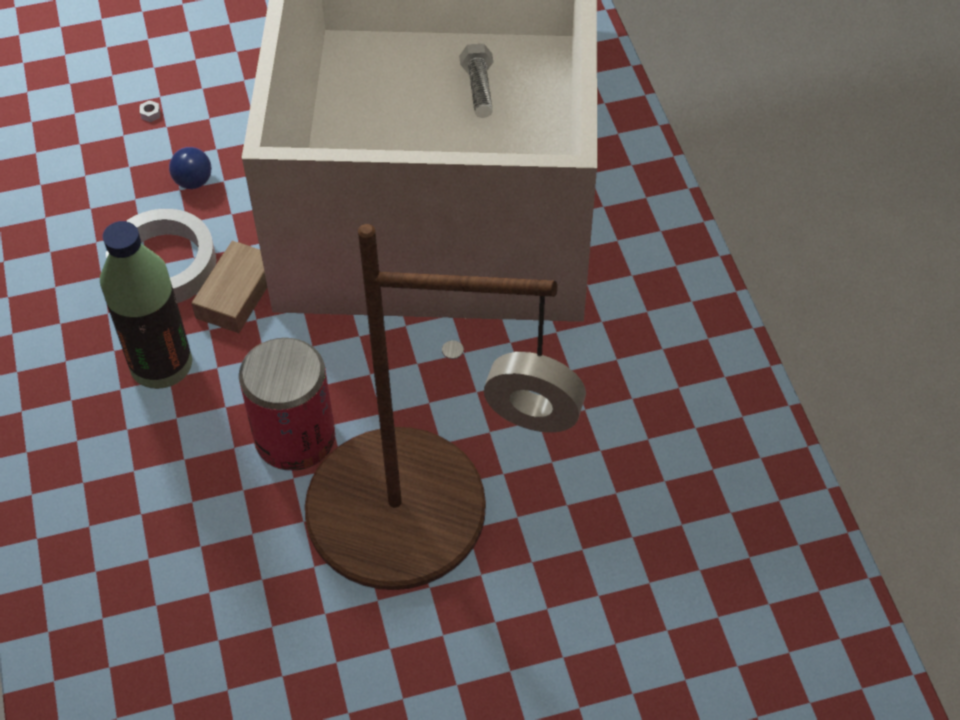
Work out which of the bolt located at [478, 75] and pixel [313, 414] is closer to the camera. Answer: Pixel [313, 414]
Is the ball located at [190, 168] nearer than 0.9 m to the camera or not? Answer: No
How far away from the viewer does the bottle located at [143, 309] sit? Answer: 1.31 m
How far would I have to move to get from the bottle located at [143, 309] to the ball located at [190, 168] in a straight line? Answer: 0.25 m
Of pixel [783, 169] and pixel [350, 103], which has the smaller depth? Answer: Pixel [350, 103]
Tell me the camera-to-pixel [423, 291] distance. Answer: 1.42 m
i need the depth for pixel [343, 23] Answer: 1.67 m
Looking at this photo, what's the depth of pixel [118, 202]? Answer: 1.54 m
